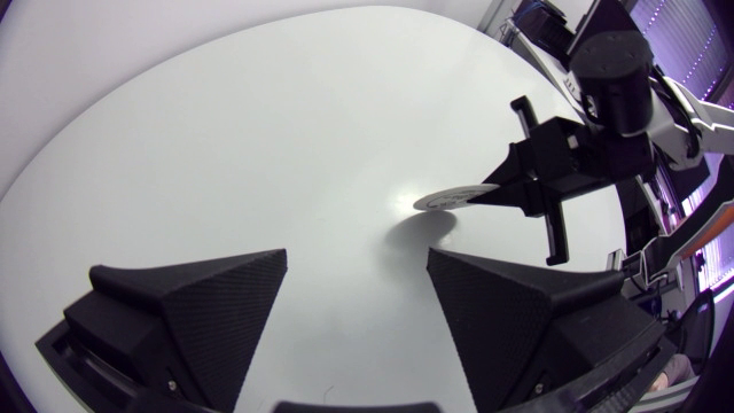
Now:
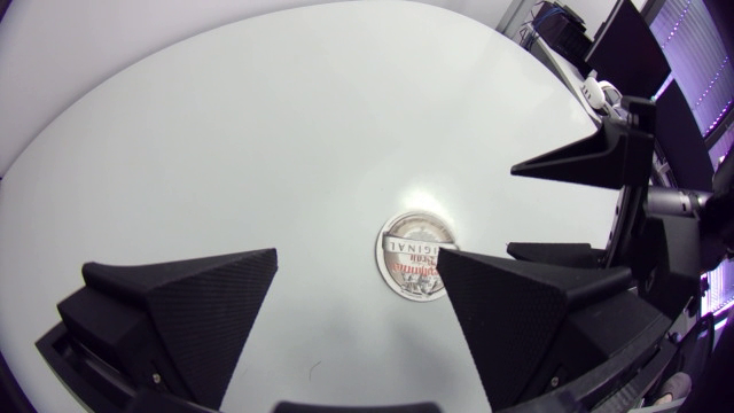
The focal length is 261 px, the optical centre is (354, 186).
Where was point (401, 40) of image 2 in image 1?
[384, 43]
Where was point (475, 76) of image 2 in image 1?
[457, 75]
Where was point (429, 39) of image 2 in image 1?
[411, 40]
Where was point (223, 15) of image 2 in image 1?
[205, 22]
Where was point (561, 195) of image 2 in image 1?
hidden
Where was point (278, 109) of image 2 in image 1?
[265, 118]
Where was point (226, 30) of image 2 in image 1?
[209, 37]
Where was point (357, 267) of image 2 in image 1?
[351, 271]
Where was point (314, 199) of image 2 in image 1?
[306, 206]
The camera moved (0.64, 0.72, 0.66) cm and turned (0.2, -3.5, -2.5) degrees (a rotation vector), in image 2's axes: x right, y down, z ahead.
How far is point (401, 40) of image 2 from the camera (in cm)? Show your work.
Match in image 1: (384, 43)
Lens distortion: too large to triangulate
Depth ≈ 47.6 cm
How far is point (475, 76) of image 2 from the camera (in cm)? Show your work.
Match in image 1: (457, 75)
Lens distortion: too large to triangulate
Depth ≈ 47.2 cm
